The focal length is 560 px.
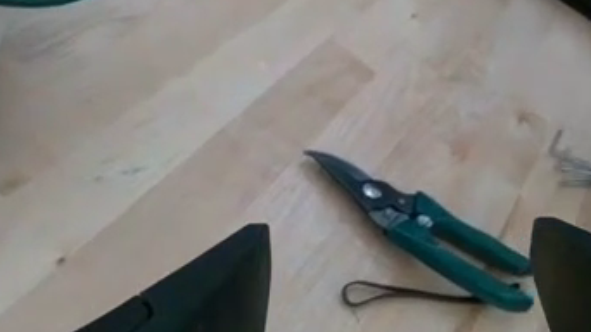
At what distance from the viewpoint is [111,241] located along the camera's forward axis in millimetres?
302

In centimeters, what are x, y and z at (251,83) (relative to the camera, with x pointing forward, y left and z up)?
(39.1, 2.9, 5.7)

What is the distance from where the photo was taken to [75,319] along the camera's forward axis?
10.87 inches

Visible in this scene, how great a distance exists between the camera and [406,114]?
41.6 centimetres

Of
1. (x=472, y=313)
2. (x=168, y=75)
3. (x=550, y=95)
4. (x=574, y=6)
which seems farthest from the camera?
(x=574, y=6)

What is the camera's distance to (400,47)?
460 mm

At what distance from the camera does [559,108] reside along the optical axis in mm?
476

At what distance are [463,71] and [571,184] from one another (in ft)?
0.417

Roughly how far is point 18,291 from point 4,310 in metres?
0.010

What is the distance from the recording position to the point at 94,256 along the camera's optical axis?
0.967 feet

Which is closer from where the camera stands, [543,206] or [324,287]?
[324,287]

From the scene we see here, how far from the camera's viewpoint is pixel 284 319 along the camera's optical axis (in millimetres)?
303

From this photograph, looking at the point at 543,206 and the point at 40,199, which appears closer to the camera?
the point at 40,199

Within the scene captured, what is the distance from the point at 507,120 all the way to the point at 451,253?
0.166 meters

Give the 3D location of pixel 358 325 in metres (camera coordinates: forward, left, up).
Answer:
(0.312, -0.036, -0.088)

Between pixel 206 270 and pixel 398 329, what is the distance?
10.01 inches

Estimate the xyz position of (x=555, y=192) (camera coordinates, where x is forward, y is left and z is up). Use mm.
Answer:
(414, -200, -21)

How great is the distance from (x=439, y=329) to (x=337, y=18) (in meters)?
0.260

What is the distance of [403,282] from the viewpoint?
33.5cm

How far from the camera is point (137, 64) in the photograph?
0.372 m

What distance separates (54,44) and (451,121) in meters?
0.284

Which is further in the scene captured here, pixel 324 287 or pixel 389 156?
pixel 389 156

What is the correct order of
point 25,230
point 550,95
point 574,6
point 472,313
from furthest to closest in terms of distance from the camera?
1. point 574,6
2. point 550,95
3. point 472,313
4. point 25,230
